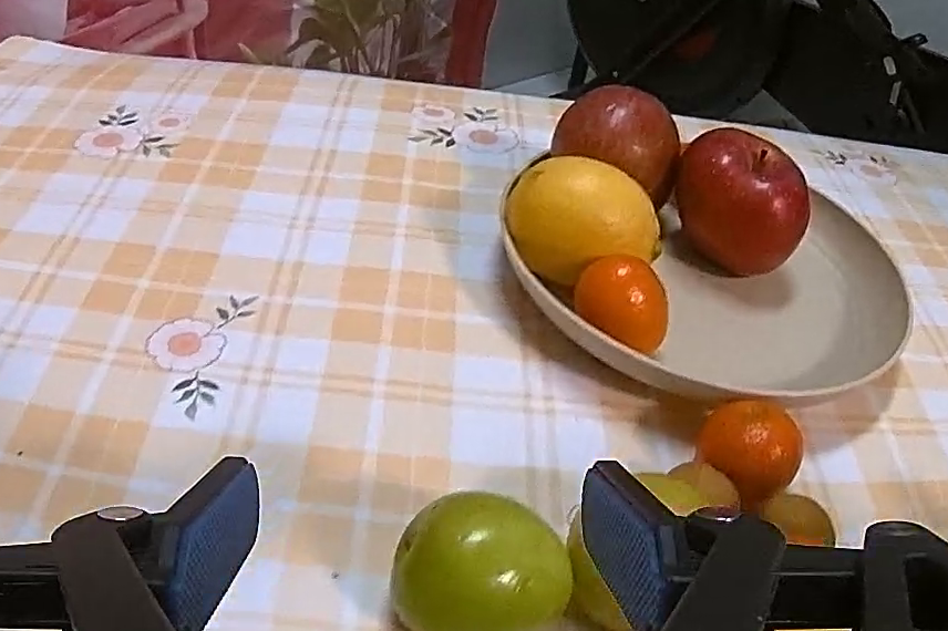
The depth of the exercise bike is 134 centimeters.
A gripper closing on the small orange located at x=620, y=297 needs an opening of about 4 centimeters.
The estimated width of the lemon located at x=572, y=207 is 6 centimeters.
